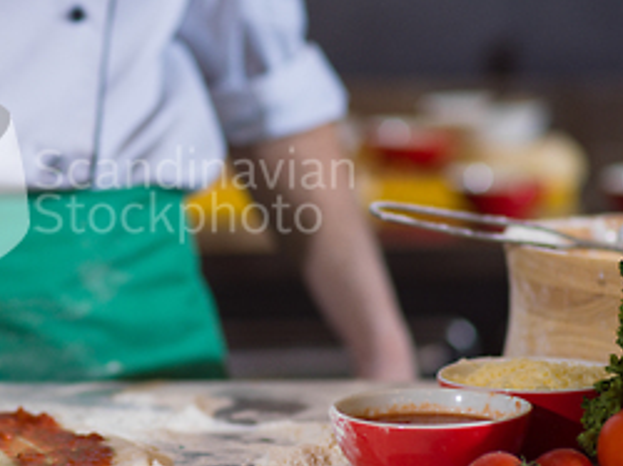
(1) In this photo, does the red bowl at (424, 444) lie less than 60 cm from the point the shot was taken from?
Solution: No
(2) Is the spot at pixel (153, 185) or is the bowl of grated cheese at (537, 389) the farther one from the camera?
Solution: The spot at pixel (153, 185)
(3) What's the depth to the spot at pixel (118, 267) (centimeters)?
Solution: 161.3 cm
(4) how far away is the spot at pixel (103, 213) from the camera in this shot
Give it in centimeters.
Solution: 160.3 cm
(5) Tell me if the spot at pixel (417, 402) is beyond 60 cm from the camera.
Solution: Yes
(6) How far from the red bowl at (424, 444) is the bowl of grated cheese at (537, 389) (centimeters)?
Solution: 10.0 cm
